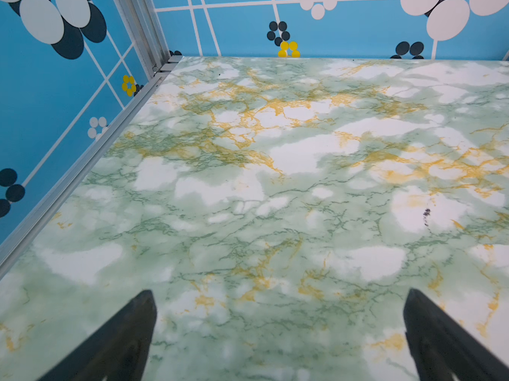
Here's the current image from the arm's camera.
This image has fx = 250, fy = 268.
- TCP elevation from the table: 84 mm
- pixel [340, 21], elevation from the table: 35 mm
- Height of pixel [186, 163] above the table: 0 mm
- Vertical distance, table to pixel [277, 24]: 34 mm
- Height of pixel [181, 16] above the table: 50 mm
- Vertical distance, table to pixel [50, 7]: 108 mm
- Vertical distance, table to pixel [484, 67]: 0 mm
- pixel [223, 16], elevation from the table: 48 mm
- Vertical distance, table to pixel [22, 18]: 109 mm
